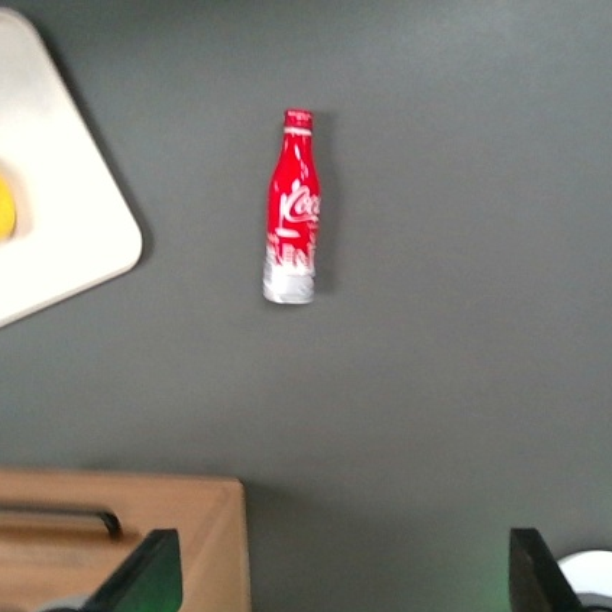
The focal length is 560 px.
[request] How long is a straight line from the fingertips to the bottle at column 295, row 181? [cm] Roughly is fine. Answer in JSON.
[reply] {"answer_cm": 43}
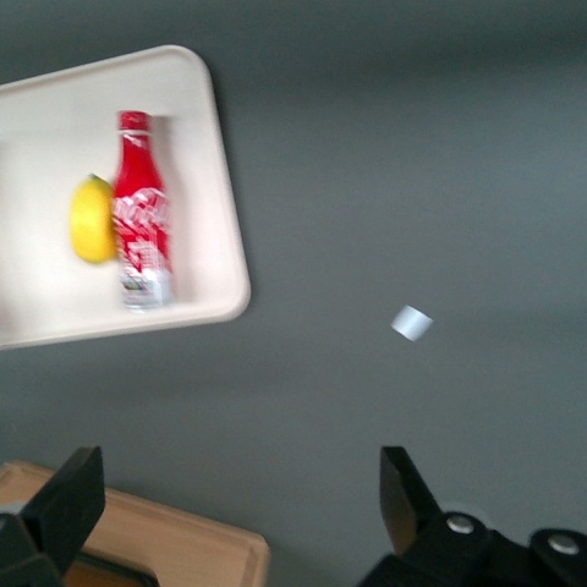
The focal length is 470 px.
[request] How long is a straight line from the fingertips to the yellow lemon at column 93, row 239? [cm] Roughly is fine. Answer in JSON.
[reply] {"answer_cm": 34}
